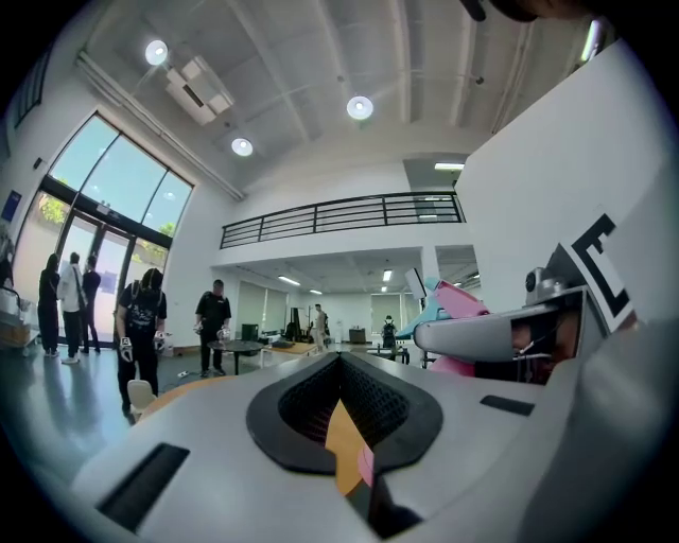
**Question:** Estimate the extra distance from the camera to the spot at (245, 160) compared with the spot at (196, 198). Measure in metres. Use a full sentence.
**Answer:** The depth gap between the spot at (196, 198) and the farther spot at (245, 160) is 0.70m.

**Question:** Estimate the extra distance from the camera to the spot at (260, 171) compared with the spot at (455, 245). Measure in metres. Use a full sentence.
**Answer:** The depth gap between the spot at (455, 245) and the farther spot at (260, 171) is 1.48m.

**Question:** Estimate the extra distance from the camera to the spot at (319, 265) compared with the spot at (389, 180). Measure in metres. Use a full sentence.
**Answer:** The depth gap between the spot at (389, 180) and the farther spot at (319, 265) is 0.80m.

